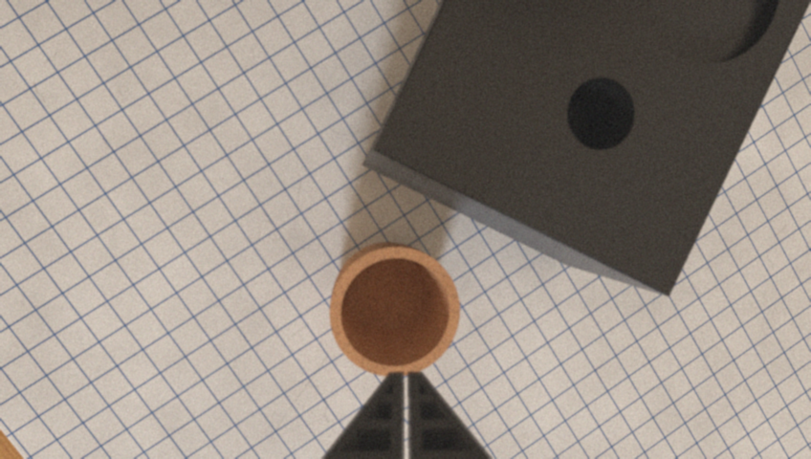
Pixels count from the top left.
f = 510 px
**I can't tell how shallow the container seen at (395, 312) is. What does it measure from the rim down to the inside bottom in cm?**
3.8cm

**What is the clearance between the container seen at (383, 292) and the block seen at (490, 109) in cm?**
2.0cm

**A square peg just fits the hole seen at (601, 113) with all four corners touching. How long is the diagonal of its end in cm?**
2.0cm

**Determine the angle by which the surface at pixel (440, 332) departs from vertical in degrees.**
2°

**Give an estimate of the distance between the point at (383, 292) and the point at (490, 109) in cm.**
9.1cm

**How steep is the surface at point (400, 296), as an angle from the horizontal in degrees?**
0°

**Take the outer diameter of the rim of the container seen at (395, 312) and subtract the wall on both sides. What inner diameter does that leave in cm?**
3.5cm

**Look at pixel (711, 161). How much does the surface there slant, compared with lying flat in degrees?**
0°

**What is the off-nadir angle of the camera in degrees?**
8°

